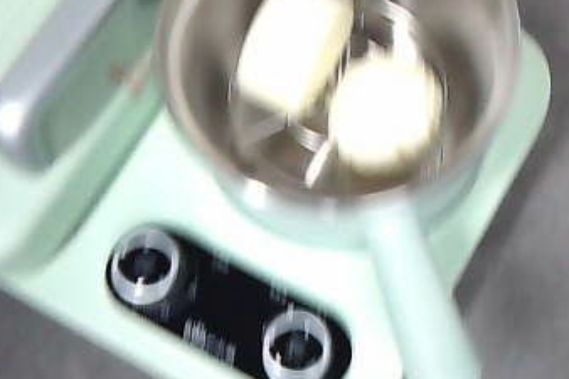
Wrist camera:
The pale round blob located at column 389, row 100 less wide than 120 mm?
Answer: Yes.
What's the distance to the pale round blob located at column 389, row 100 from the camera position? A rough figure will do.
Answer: It's 34 cm away.
